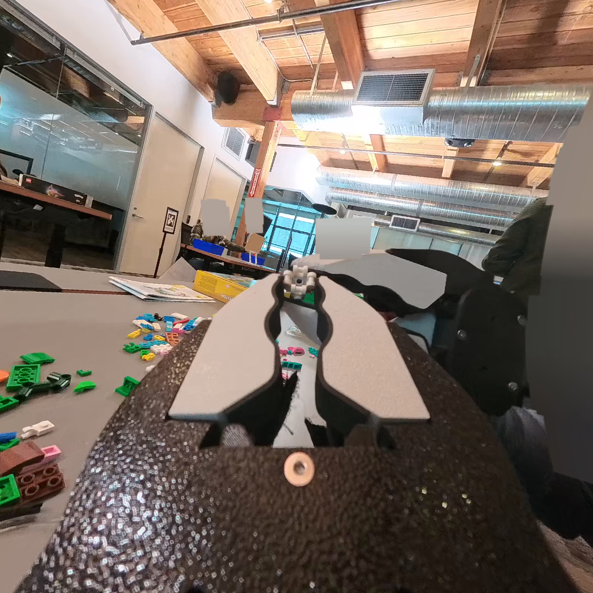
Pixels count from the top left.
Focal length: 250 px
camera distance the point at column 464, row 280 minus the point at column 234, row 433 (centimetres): 9.2
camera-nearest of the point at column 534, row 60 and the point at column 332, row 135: point at column 534, row 60
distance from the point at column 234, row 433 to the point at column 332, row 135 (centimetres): 553.7
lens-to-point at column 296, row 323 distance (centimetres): 13.9
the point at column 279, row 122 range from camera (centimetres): 376.6
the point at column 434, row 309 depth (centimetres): 15.7
